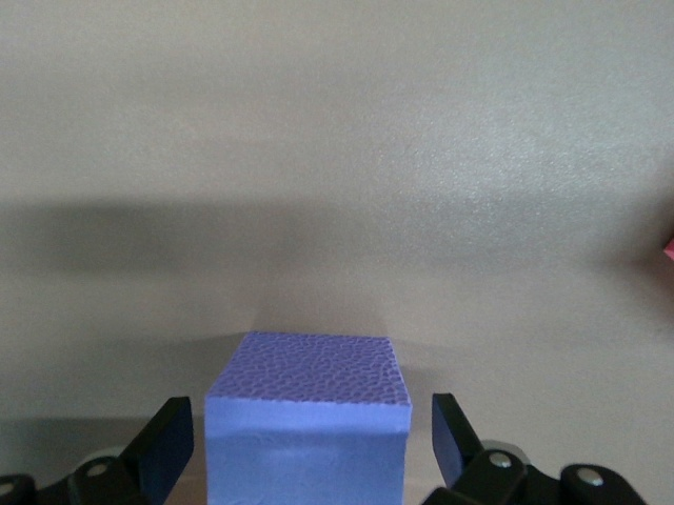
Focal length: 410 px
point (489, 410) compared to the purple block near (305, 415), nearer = The purple block near (305, 415)
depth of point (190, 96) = 16.0 cm
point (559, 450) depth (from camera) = 18.1 cm
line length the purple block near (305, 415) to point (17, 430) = 14.6 cm
